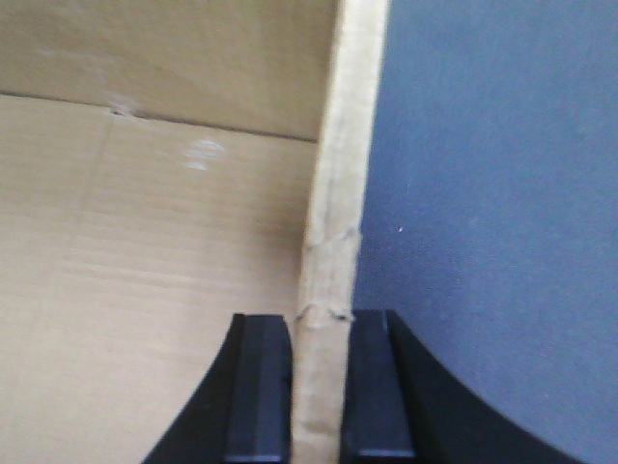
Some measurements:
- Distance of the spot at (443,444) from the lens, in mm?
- 64mm.
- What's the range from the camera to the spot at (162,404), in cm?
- 26.7cm.
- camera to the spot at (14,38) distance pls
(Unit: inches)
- 9.7in.
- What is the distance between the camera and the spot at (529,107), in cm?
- 43.9cm.
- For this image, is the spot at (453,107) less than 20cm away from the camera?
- No.
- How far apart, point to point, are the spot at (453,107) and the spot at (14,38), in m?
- 0.340m.
